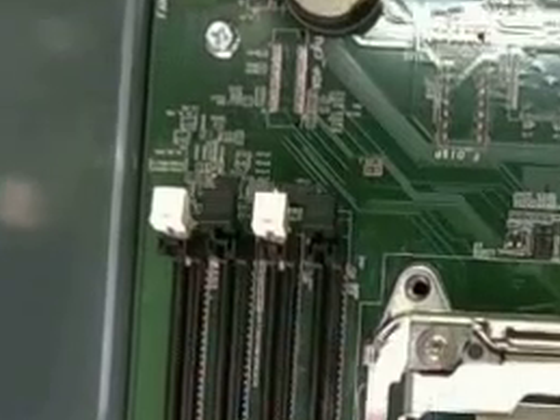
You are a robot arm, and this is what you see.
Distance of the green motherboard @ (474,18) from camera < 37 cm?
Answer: yes
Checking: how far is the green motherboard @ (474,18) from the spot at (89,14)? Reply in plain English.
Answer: They're about 7.9 cm apart.
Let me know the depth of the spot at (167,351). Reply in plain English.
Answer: Roughly 18.8 cm from the viewpoint.
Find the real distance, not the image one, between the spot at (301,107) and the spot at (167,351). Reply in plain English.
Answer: 6.0 cm
